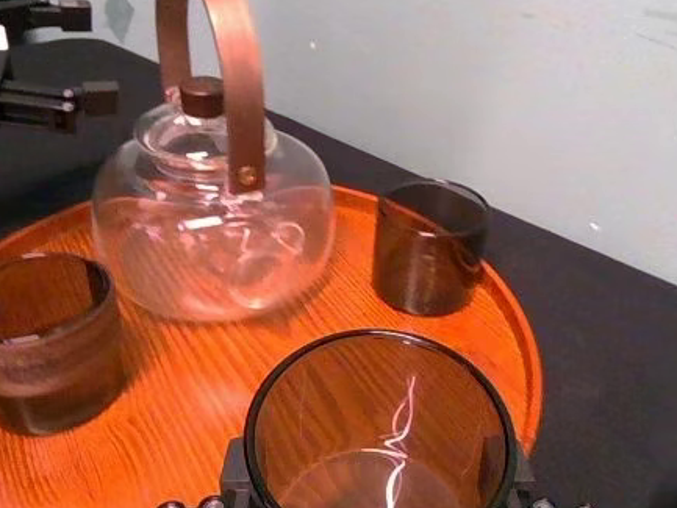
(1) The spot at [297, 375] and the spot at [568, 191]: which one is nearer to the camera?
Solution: The spot at [297, 375] is nearer.
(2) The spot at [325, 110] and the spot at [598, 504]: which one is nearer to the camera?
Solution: The spot at [598, 504] is nearer.
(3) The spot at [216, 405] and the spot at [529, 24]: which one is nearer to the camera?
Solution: The spot at [216, 405] is nearer.
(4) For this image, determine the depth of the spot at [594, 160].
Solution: That's 42.7 cm.
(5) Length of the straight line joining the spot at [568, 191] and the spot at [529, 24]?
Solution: approx 12.1 cm
